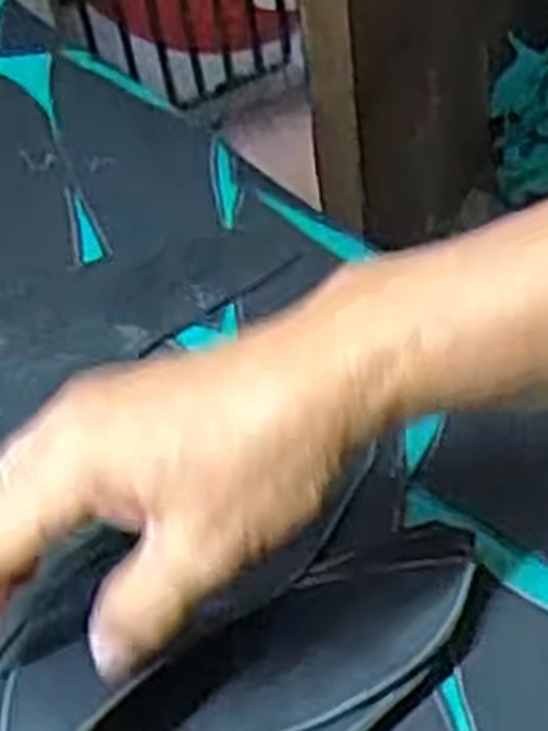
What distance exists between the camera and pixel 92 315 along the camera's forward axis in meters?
0.538

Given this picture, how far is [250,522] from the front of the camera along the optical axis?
34.1 centimetres

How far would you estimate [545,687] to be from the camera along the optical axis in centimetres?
40.2

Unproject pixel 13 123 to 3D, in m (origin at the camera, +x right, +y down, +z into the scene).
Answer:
(-0.122, -0.112, 0.619)

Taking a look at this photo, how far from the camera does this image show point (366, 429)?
1.125 ft

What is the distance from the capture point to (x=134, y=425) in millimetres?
350

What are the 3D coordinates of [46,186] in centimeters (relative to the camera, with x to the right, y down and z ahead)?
(-10.3, -8.0, 59.8)

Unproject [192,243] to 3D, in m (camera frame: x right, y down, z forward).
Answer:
(-0.035, -0.051, 0.561)

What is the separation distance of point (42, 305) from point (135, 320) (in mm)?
42

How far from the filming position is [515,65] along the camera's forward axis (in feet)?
5.478

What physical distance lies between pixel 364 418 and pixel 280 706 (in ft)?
0.392

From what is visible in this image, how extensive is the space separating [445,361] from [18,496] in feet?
0.408

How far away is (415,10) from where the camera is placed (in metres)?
1.986

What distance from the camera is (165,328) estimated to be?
0.531m

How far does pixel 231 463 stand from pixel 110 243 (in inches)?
9.56

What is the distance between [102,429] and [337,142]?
98.8 cm

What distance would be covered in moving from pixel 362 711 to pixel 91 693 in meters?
0.086

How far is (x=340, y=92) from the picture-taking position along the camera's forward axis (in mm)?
1255
